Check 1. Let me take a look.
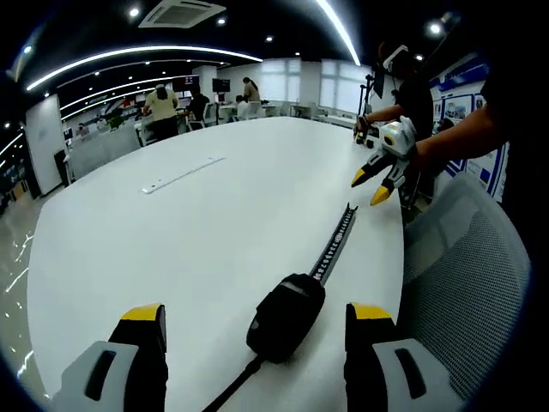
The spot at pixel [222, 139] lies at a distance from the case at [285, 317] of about 88.8cm.
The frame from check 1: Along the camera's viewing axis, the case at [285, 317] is 12.2cm out.
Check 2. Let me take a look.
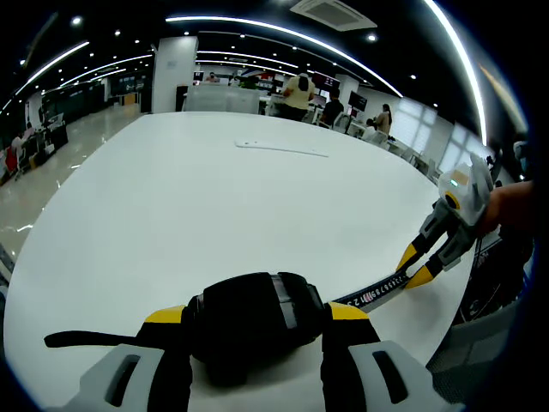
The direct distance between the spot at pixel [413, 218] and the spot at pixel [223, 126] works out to 69.7cm.
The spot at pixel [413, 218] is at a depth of 38.5cm.
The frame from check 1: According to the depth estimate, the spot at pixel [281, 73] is 469.8cm from the camera.
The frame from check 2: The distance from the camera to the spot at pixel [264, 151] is 46.3cm.
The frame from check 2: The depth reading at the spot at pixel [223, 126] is 60.2cm.
